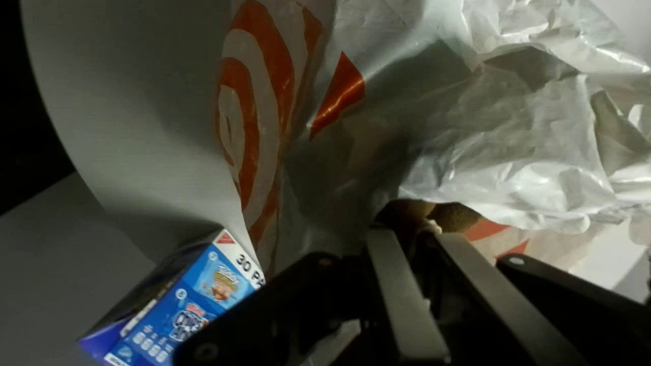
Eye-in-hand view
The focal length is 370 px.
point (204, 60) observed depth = 50.0 cm
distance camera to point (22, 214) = 156.7 cm
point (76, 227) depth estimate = 150.3 cm
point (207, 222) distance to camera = 68.8 cm
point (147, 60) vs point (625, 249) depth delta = 11.6 cm
